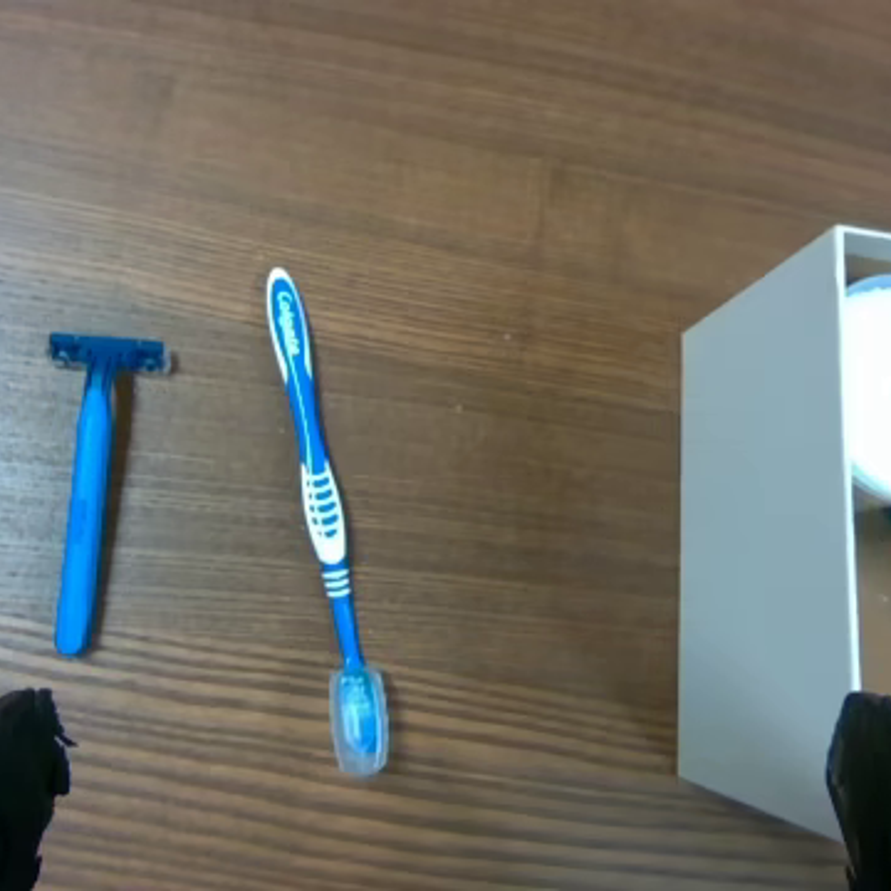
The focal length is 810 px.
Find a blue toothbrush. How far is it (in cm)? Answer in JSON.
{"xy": [357, 694], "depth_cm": 27.6}
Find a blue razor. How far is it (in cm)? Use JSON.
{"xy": [110, 355], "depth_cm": 28.8}
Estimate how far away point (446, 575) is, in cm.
30.8
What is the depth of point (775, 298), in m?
0.279
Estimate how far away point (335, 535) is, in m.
0.291
